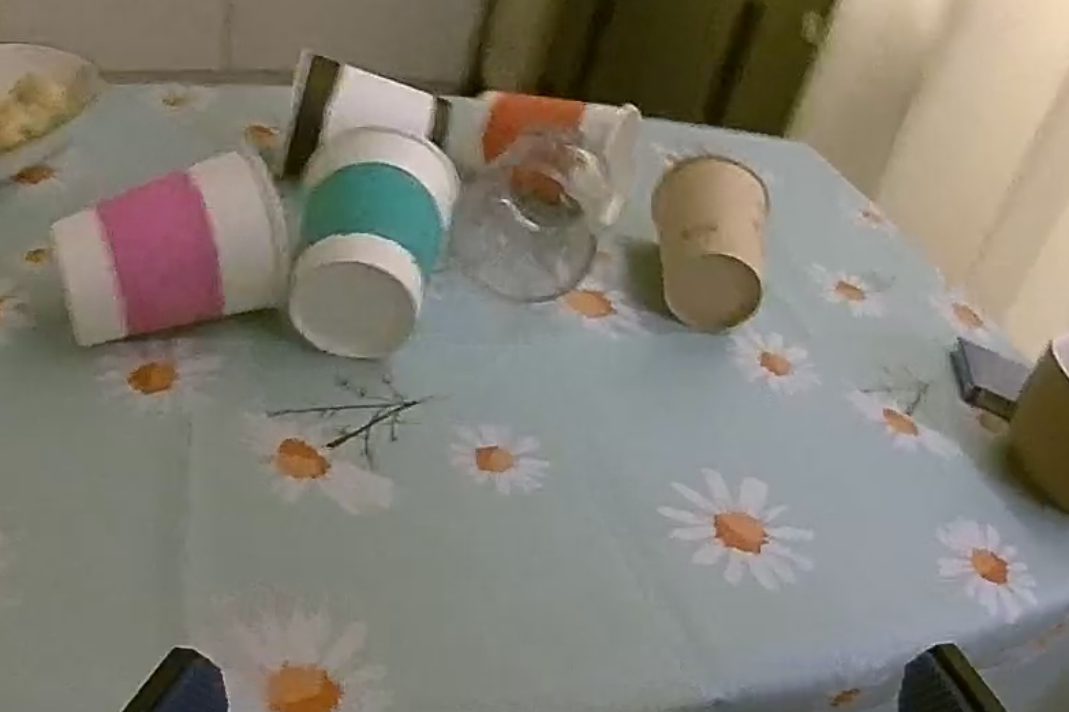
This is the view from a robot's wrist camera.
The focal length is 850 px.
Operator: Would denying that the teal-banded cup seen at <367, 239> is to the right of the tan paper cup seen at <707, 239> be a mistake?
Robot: no
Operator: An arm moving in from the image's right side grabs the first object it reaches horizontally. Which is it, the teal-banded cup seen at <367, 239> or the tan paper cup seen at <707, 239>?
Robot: the tan paper cup
